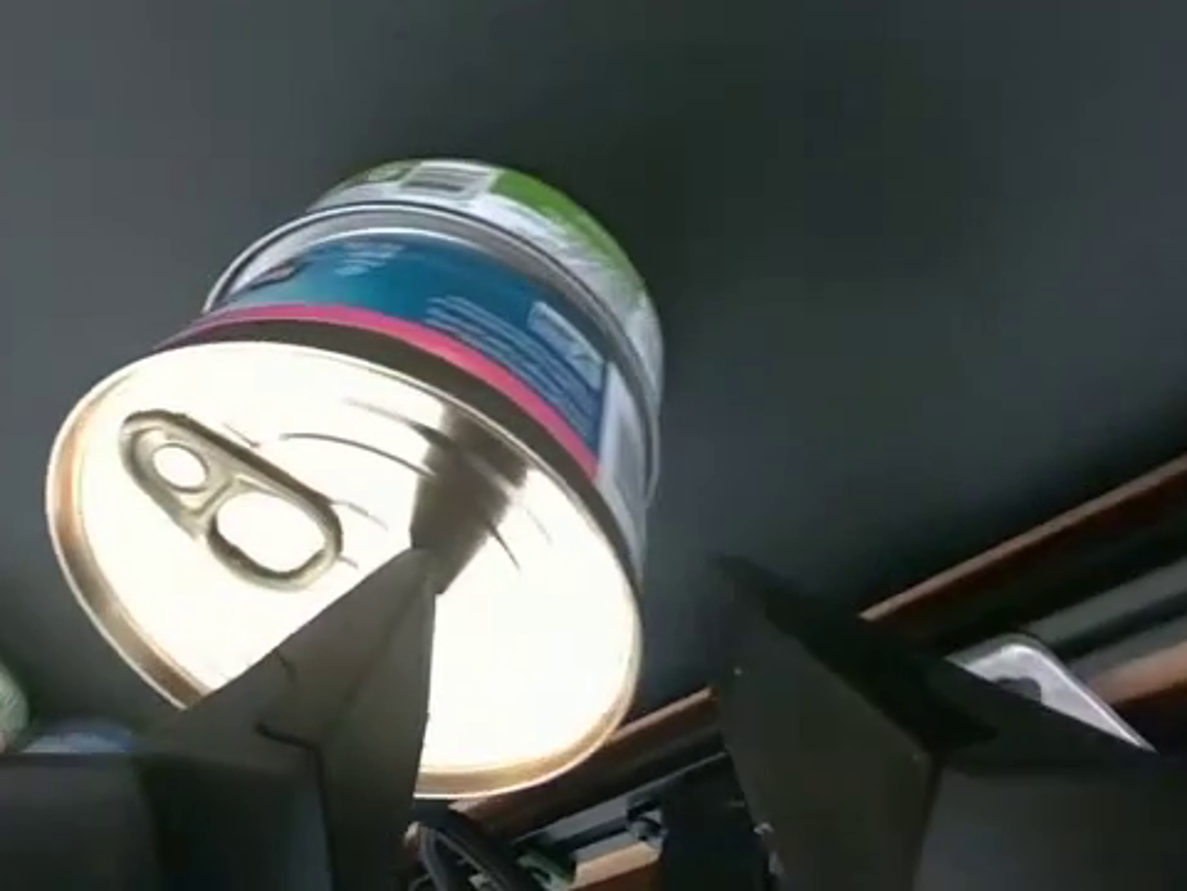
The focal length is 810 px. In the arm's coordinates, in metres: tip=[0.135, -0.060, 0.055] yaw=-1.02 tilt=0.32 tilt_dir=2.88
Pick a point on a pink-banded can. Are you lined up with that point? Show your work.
Pink-banded can: pixel (364, 535)
Spot straight below the gripper: (571, 586)
Gap right in the picture ≈ -0.028 m
Gap up in the picture ≈ 0.003 m
Picture right, in the arm's axes = (cos(yaw), sin(yaw)) = (cos(-1.02), sin(-1.02)) = (0.523, -0.852)
Picture up, in the arm's axes = (-sin(yaw), cos(yaw)) = (0.852, 0.523)
Move = gap right × picture right + gap up × picture up = -0.028 × (0.523, -0.852) + 0.003 × (0.852, 0.523) = (-0.012, 0.025) m
Goal = tip + move = (0.135, -0.060) + (-0.012, 0.025) = (0.123, -0.035) m
Length of the move = √((-0.012)² + 0.025²) = 0.028 m
Lined up (within 0.02 m)? 0.028 ≥ 0.02, so no
